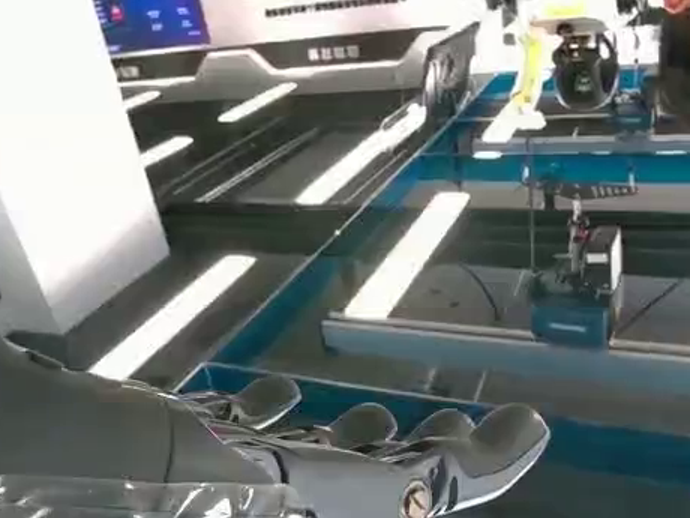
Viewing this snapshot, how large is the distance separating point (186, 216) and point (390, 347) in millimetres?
2194

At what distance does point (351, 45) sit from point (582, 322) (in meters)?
5.003

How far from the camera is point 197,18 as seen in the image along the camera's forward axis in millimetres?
6864

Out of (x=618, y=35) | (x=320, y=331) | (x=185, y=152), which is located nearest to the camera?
(x=618, y=35)

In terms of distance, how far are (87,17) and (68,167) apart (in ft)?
2.606

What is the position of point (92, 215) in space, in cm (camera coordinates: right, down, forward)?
(-135.2, -23.3, 353.9)

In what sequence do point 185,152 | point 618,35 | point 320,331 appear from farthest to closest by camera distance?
point 185,152 > point 320,331 > point 618,35

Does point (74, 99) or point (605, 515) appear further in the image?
point (74, 99)

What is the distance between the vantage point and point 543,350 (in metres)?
2.190

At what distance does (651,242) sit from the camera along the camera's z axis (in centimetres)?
291.7

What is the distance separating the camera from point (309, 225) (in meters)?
3.803

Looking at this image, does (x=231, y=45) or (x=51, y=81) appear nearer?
(x=51, y=81)

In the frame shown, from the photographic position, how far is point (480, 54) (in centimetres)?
555.1

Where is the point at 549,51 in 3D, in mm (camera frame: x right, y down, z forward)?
(591, -598, 1846)

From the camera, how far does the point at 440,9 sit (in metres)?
6.004

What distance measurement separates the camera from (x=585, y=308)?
2.050 metres

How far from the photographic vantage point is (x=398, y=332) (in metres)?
2.453

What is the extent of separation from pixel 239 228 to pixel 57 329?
3.869 ft

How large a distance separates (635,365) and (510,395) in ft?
1.582

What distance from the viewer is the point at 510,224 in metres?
3.425

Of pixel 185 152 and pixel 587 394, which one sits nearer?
pixel 587 394

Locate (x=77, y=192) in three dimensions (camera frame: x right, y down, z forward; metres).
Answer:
(-1.395, -0.345, 3.448)

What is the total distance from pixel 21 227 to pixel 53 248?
0.198 m
